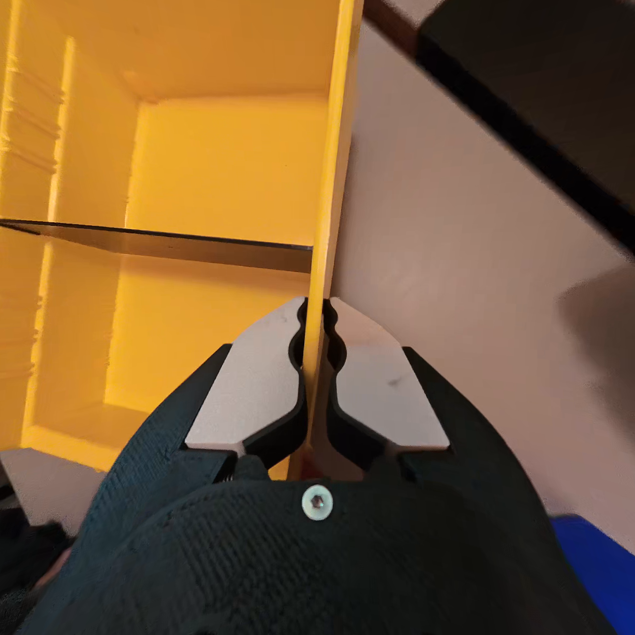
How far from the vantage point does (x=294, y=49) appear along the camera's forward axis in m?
0.170

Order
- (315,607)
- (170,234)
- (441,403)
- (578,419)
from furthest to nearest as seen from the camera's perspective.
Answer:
(578,419) > (170,234) > (441,403) > (315,607)

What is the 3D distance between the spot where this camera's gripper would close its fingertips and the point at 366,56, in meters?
0.231

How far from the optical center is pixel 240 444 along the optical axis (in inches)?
2.53

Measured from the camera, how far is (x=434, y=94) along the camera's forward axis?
0.212 meters

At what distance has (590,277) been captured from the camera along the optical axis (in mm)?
184

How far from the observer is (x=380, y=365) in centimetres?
8.7

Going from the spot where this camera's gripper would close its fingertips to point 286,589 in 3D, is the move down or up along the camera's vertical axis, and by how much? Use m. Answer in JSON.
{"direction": "down", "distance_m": 0.049}

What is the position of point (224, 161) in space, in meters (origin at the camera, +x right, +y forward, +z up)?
(-0.073, 0.207, 0.121)

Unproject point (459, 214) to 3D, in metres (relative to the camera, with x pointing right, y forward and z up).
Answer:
(0.109, 0.204, 0.079)

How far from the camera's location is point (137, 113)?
0.722 feet

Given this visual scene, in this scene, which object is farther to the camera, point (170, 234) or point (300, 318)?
point (170, 234)

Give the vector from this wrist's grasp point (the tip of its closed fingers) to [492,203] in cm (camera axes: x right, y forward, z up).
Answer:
(13.1, 5.5, 7.7)

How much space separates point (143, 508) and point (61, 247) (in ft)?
0.736

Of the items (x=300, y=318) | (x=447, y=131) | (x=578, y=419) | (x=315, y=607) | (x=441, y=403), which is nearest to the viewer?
(x=315, y=607)

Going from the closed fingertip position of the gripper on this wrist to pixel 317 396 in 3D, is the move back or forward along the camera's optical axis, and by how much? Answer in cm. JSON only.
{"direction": "forward", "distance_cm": 7.6}

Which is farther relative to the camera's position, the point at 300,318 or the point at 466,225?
the point at 466,225

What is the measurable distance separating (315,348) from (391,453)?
55mm

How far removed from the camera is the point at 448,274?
8.07 inches

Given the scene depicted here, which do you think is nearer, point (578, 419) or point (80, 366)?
point (578, 419)

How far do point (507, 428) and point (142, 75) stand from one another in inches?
14.76

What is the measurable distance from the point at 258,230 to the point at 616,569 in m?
0.292

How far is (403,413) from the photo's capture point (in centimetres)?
7.1

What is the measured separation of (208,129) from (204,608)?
10.43 inches

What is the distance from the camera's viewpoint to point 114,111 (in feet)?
0.674

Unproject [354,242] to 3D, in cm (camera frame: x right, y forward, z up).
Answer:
(3.1, 22.3, 6.3)

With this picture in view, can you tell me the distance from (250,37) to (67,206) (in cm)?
16.9
